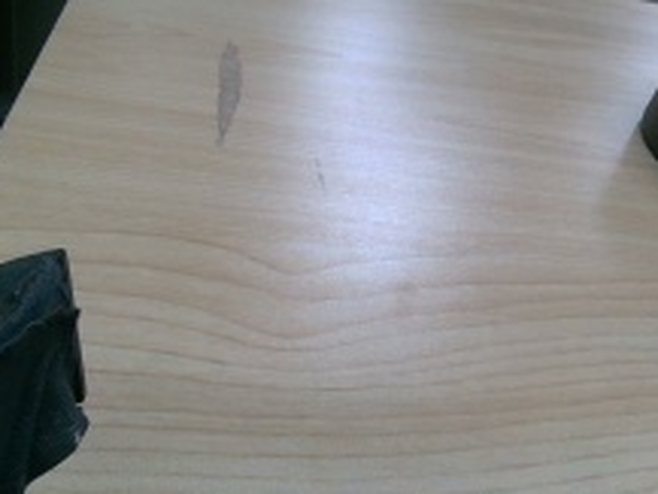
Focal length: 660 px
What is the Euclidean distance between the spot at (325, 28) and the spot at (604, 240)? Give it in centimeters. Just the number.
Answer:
18.8
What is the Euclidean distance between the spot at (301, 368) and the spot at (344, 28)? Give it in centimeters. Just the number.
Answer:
24.1
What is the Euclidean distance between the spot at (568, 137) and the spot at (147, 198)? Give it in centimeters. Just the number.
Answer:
19.5
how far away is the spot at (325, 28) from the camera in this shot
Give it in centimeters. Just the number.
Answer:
34.9
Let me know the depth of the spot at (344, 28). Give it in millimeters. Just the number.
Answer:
355
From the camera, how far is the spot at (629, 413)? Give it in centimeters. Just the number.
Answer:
17.3
